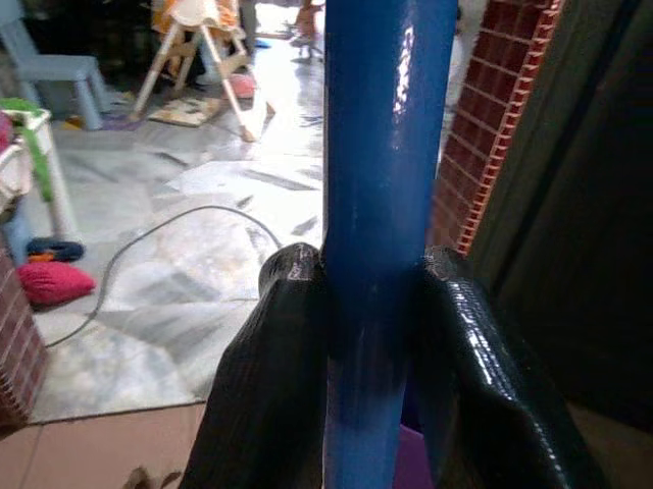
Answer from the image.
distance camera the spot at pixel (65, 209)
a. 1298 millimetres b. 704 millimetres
a. 1298 millimetres
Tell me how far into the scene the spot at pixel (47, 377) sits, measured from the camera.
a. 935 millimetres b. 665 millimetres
a. 935 millimetres
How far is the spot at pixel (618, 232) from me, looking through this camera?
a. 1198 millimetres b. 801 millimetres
b. 801 millimetres
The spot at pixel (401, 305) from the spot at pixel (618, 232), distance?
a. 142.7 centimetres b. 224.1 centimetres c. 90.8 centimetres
c. 90.8 centimetres
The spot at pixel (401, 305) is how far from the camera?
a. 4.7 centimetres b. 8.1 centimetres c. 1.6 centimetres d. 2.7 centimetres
b. 8.1 centimetres
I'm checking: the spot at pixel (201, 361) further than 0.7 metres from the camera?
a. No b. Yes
b. Yes
